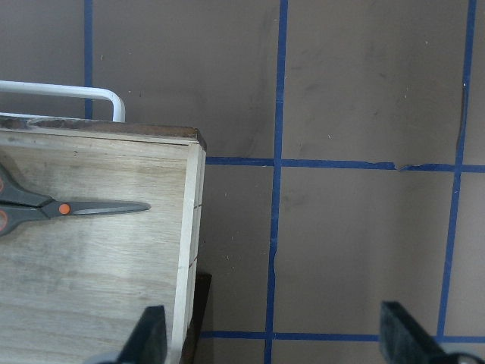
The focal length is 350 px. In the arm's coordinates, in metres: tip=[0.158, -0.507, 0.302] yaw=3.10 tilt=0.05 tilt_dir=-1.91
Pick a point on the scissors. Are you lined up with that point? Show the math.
Scissors: pixel (20, 205)
Going straight down, the gripper lands at: (251, 215)
Offset right in the picture: about -0.228 m
Offset up in the picture: about 0.032 m
Picture right, in the arm's axes = (cos(yaw), sin(yaw)) = (cos(3.10), sin(3.10)) = (-0.999, 0.042)
Picture up, in the arm's axes = (-sin(yaw), cos(yaw)) = (-0.042, -0.999)
Move = offset right * picture right + offset up * picture up = -0.228 * (-0.999, 0.042) + 0.032 * (-0.042, -0.999) = (0.226, -0.042) m
New position = tip + move = (0.158, -0.507) + (0.226, -0.042) = (0.384, -0.549) m
Distance to move = sqrt(0.226^2 + (-0.042)^2) = 0.230 m
Lined up (within 0.02 m)? 0.230 >= 0.02, so no
